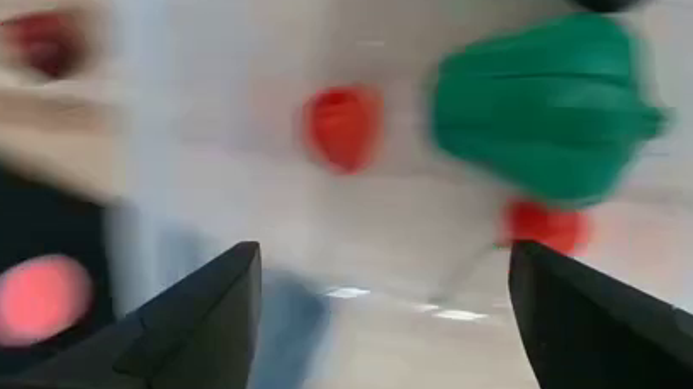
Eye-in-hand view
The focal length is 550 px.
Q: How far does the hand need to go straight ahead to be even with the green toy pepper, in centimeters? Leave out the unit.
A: 2.9
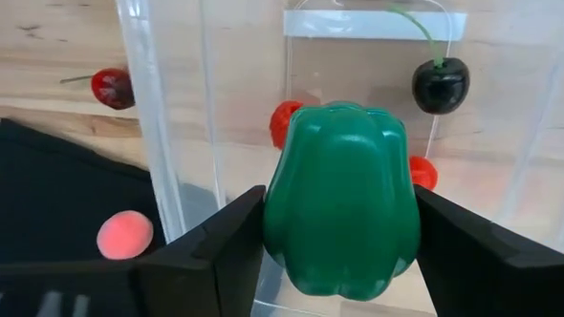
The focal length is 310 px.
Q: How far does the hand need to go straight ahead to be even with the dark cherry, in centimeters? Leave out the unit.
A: 3.7
